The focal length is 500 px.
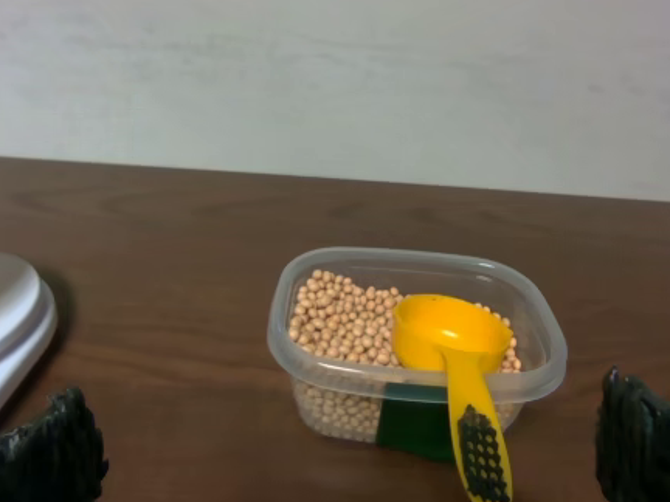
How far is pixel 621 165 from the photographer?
0.619 meters

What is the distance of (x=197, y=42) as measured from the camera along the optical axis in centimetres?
54.4

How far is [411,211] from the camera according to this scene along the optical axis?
56.3cm

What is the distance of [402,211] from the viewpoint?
22.09 inches

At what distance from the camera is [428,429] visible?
0.884 feet

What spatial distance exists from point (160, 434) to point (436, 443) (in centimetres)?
15.8

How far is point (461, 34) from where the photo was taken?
1.780 feet

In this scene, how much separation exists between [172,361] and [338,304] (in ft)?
0.400

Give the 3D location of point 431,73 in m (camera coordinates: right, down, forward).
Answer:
(0.108, -0.198, 0.563)

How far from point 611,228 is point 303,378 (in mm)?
465

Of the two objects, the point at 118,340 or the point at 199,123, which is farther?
the point at 199,123

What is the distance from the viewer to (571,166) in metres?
0.620

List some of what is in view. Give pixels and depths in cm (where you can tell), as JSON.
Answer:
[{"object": "yellow scoop", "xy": [456, 366], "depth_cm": 24.0}, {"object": "clear tub", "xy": [343, 371]}]

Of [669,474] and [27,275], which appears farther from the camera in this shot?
[27,275]

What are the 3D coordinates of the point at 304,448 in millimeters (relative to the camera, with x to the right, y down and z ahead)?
(-17, 113, 287)

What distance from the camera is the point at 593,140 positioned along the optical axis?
1.977ft

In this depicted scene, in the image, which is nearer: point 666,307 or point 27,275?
point 27,275

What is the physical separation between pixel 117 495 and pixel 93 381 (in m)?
0.086
